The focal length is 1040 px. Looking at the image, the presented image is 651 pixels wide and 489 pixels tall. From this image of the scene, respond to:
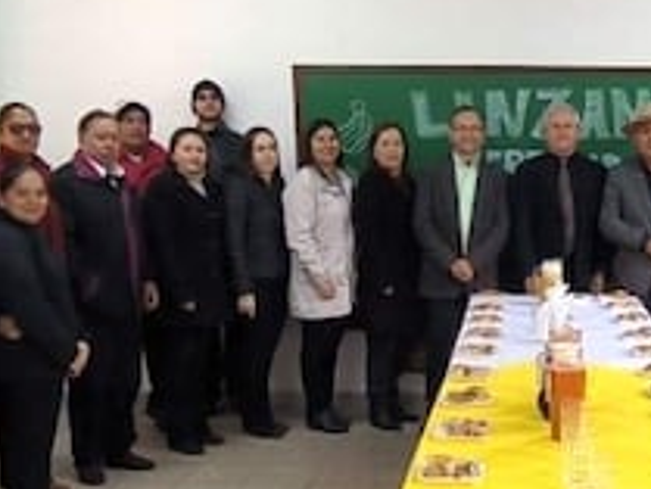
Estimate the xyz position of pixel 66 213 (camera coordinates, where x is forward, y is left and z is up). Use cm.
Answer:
(450, 99, 11)

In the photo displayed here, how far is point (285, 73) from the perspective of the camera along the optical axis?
5624 mm

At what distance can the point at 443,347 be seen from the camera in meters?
5.19

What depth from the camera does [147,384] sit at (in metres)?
6.06

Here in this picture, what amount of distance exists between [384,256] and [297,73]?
1.10 m

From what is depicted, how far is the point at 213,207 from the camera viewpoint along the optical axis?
16.8 ft

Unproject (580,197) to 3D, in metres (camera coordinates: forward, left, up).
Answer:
(4.98, -1.26, 0.23)

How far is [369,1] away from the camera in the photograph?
18.2 feet

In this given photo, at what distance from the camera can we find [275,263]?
5246 millimetres

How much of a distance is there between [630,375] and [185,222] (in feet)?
8.27

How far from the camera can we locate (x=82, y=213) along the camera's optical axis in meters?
4.51

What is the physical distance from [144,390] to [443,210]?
2056mm

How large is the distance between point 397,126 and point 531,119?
743mm

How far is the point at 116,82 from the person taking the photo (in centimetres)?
576

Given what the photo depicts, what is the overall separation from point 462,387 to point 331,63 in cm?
302

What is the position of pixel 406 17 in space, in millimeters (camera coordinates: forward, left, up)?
(5520, -458, 1163)

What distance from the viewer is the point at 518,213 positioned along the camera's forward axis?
5048mm

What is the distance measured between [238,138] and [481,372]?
8.94 feet
